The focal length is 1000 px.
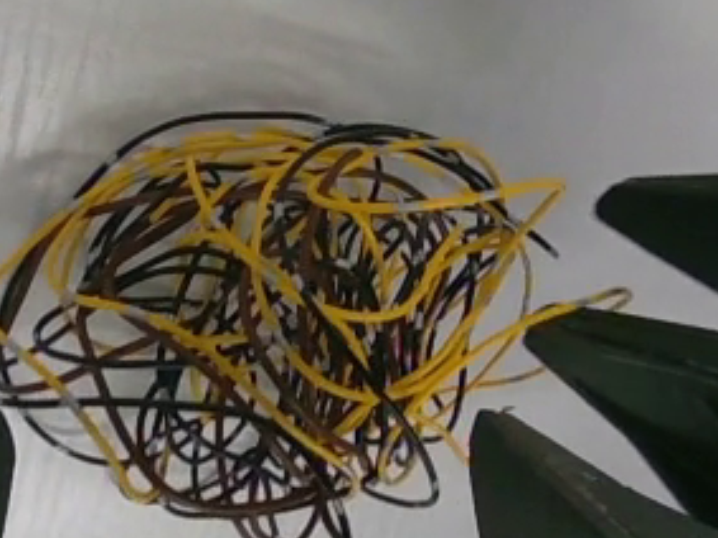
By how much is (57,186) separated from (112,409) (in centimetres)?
4.8

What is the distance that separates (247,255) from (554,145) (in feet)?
0.373

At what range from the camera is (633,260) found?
29.6 cm

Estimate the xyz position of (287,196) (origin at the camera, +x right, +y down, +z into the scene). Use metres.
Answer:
(-0.014, -0.014, 0.197)

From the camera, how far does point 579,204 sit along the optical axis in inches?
10.95

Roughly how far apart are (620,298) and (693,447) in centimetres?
11.8

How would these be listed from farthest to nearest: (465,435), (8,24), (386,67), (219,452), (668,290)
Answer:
(668,290) → (465,435) → (386,67) → (219,452) → (8,24)

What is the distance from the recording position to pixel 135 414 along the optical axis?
0.210 metres

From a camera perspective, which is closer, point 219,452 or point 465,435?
point 219,452

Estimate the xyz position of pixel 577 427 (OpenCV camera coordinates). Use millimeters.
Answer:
(64, 47, 300)

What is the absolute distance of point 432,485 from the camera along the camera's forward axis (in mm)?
269

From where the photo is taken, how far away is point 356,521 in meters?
0.259

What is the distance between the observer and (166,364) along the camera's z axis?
202 millimetres

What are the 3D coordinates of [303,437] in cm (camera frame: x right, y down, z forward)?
(-1.1, 3.4, 19.7)

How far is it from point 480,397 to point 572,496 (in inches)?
6.53

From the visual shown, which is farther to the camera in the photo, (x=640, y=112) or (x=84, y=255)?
(x=640, y=112)

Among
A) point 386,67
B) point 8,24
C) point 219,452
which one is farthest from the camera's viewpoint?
point 386,67

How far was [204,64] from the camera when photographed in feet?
0.679

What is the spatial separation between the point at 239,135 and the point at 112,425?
68 mm

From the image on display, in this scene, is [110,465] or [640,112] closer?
[110,465]

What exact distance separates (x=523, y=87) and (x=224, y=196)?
0.318ft

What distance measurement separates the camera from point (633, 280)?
298 mm

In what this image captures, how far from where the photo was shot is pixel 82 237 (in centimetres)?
19.7
